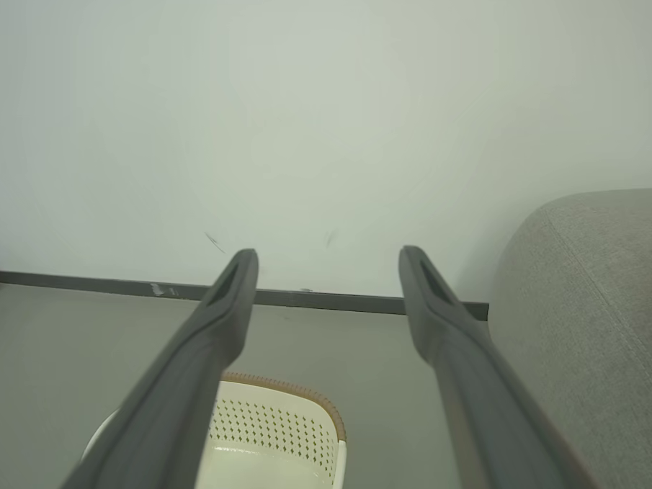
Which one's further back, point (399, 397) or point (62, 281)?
point (62, 281)

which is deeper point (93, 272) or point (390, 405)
point (93, 272)

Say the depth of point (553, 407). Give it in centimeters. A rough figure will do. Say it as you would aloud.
thirty-three centimetres

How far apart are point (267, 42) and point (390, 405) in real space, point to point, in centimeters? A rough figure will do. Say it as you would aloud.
sixty-one centimetres

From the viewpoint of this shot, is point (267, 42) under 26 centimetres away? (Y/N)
N

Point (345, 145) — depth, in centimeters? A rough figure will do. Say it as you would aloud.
fifty-eight centimetres

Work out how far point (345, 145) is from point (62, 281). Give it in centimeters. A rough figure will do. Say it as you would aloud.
eighty-eight centimetres

